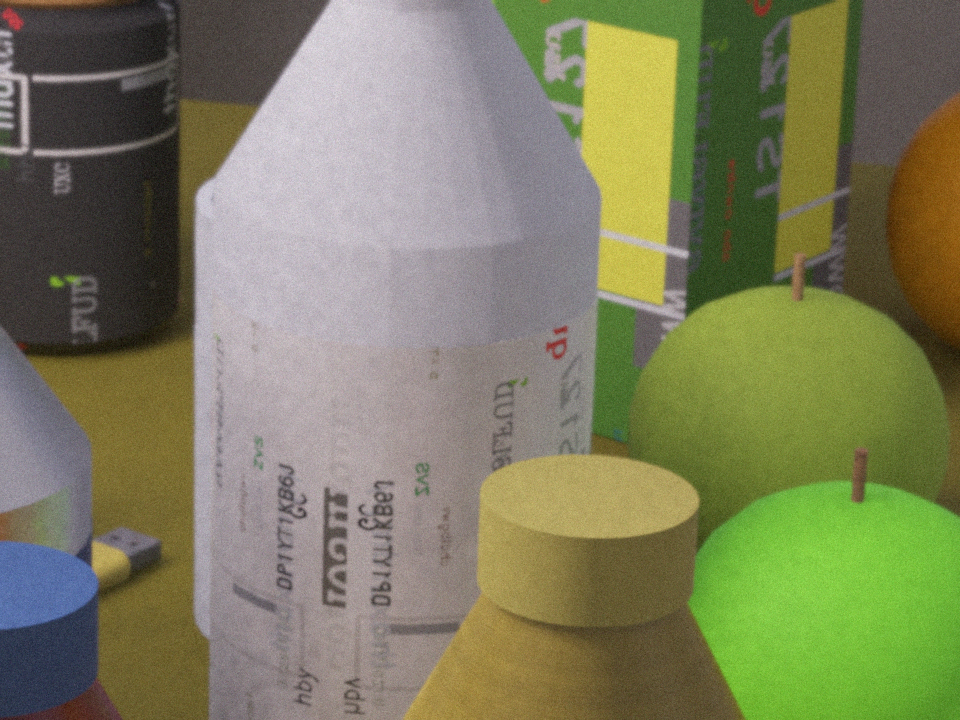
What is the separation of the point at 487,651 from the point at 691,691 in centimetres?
2.8

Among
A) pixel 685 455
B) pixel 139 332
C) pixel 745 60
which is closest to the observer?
pixel 685 455

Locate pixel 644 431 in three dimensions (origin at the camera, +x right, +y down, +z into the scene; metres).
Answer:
(0.035, 0.015, 0.727)

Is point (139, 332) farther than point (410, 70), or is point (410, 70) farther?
point (139, 332)

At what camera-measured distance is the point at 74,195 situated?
2.779 feet

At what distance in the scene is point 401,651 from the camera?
591mm

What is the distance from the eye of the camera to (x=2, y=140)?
2.764 ft

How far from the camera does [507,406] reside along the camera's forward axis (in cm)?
58.1

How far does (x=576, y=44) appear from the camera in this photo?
2.626 ft

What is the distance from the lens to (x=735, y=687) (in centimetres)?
61.4

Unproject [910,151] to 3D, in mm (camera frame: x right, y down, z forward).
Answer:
(111, -54, 871)

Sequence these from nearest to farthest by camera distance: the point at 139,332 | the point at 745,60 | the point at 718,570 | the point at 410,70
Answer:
the point at 410,70 → the point at 718,570 → the point at 745,60 → the point at 139,332

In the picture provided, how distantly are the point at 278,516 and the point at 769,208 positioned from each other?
26.3 cm

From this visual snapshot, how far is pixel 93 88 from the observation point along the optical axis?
839 millimetres

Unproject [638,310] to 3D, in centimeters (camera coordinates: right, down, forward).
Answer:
(3.8, -1.2, 80.9)

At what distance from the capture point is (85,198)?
0.848m

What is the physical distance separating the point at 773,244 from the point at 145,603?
19.3 centimetres

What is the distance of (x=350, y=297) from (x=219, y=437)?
0.047m

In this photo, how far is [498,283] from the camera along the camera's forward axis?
572mm

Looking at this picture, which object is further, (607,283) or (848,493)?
(607,283)

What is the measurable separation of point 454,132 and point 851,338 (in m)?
0.173

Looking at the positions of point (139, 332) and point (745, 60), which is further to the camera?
point (139, 332)

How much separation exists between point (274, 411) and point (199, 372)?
0.115 m
